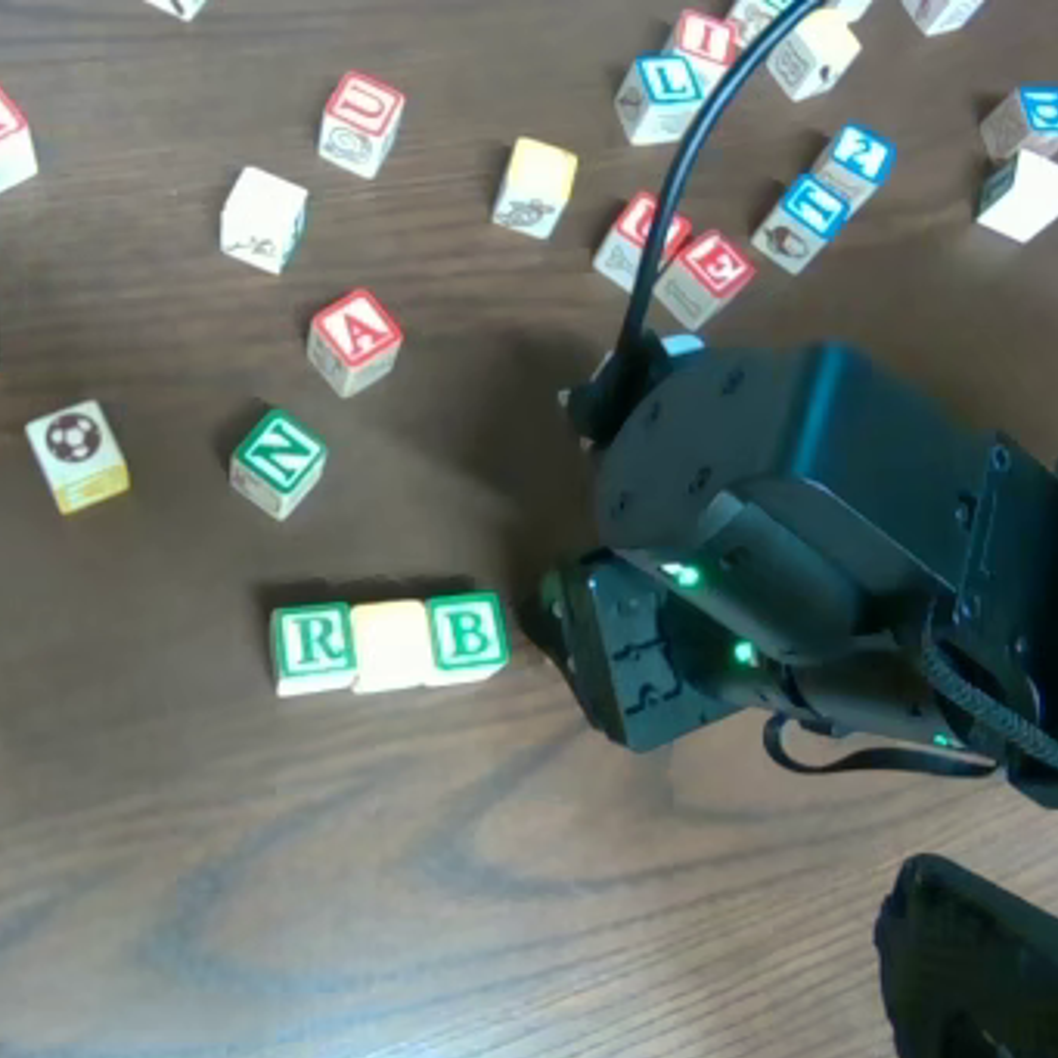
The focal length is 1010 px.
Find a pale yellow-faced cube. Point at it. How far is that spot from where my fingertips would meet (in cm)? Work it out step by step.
Where the fingertips would meet: pixel (374, 915), depth ≈ 9.5 cm
Pale yellow-faced cube: pixel (538, 187), depth ≈ 47.6 cm
Ahead = object depth − fingertip depth = 47.6 − 9.5 = 38.1 cm
Right of the fingertips ≈ 7.4 cm
Down from the fingertips ≈ -20.9 cm
Straight-line distance = √(ahead² + right² + down²) = √(38.1² + 7.4² + (-20.9)²) = 44.1 cm
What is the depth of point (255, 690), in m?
0.41
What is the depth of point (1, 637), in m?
0.40
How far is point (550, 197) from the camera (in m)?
0.48
